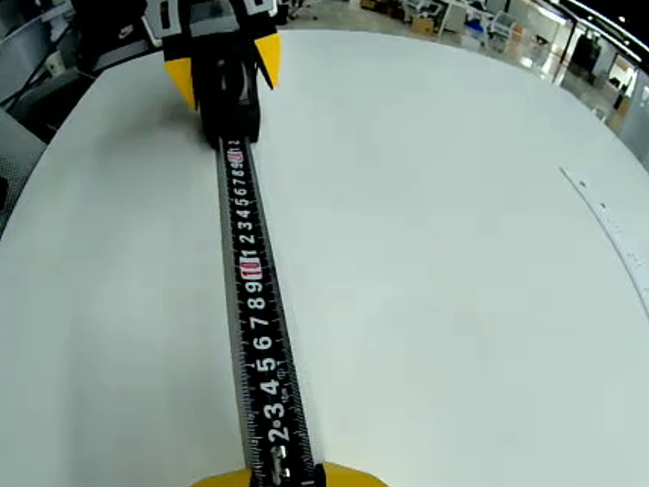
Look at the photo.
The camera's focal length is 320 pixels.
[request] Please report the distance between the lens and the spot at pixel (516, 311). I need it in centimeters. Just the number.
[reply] 16.8
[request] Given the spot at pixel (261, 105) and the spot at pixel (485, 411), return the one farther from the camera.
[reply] spot at pixel (261, 105)
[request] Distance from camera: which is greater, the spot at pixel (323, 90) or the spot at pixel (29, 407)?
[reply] spot at pixel (323, 90)
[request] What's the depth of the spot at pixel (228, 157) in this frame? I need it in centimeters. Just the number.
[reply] 21.5
